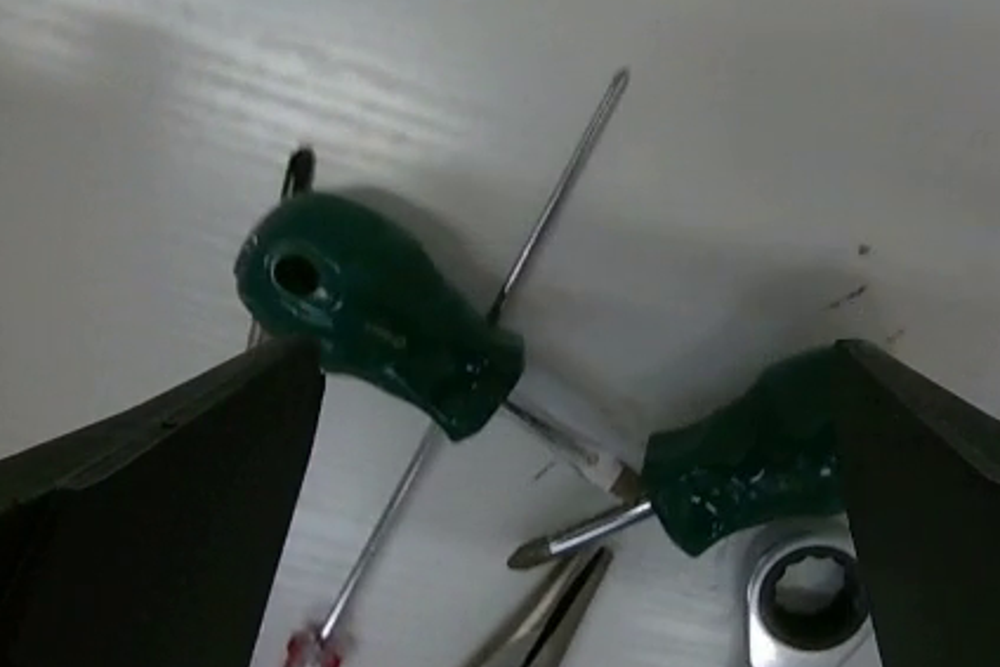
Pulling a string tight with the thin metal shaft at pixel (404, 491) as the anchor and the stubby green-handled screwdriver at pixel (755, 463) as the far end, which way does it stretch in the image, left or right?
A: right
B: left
A

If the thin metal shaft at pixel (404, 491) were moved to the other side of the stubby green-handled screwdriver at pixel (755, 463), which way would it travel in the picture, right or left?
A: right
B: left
A

